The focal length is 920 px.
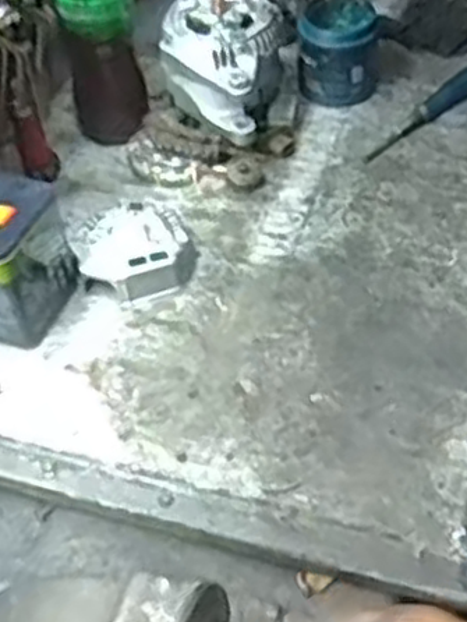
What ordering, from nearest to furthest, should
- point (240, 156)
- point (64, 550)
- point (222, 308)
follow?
point (64, 550) → point (222, 308) → point (240, 156)

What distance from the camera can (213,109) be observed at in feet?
3.170

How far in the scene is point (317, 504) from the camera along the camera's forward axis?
29.15 inches

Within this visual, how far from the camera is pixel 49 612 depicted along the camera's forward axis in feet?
1.516

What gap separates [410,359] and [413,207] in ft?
0.655

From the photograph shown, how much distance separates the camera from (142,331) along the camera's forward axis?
2.827 ft

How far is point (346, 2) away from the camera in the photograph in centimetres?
104.8

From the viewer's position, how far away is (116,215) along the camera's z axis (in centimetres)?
91.5

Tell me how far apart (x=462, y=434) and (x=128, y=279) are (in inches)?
13.11

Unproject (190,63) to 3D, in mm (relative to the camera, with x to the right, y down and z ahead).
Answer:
(-45, -257, 940)

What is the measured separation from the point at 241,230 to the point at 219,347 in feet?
0.488

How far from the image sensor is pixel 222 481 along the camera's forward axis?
2.499 ft

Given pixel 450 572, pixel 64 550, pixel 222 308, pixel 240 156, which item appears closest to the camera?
pixel 450 572

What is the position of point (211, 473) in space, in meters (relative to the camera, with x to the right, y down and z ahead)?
(-0.017, 0.129, 0.767)

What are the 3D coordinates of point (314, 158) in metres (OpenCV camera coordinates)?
(0.089, -0.169, 1.003)

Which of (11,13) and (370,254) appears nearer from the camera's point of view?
(11,13)

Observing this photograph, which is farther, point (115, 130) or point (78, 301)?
point (115, 130)

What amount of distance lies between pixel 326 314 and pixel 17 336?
280mm

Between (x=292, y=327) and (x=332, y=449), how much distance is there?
0.447ft

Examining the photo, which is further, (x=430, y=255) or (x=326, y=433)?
(x=430, y=255)

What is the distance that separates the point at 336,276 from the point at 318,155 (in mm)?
182

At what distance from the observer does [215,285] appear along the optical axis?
893 millimetres

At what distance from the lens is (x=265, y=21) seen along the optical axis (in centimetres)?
95.6
